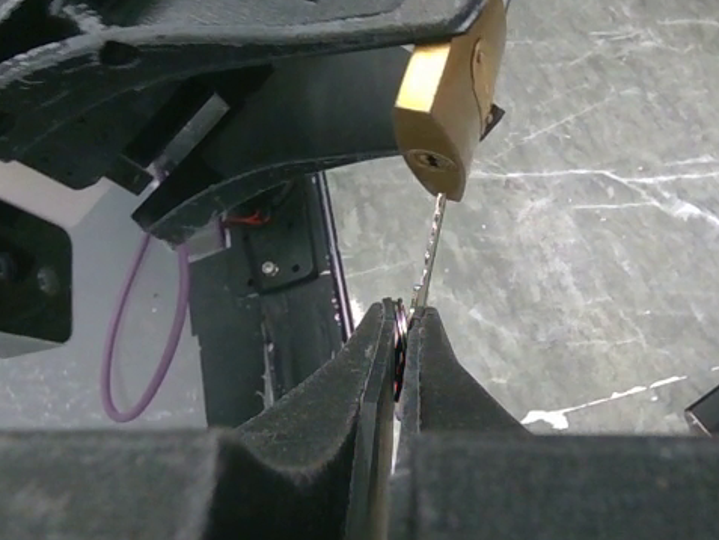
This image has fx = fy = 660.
Tell me how far it is between the surface at 522,398 and the surface at 653,408.
[a] 8.6 cm
[b] 4.2 cm
Answer: a
What's the distance to the surface at 636,320 from the camera position?
[a] 75.0 cm
[b] 43.8 cm
Answer: b
camera to the surface at 653,408 distance pls
[a] 195.2 cm
[b] 90.1 cm
[c] 41.6 cm
Answer: c
What's nearer the camera in this picture, the surface at 361,392 or the surface at 582,421?
[a] the surface at 582,421
[b] the surface at 361,392
Answer: b
How far from the surface at 636,320 is the surface at 582,421?
[a] 3.6 cm
[b] 7.9 cm
Answer: b
What is the true 3D distance from the surface at 361,392 to the surface at 526,184?
[a] 43.6 cm
[b] 77.9 cm
[c] 139.2 cm
[d] 24.4 cm
Answer: a
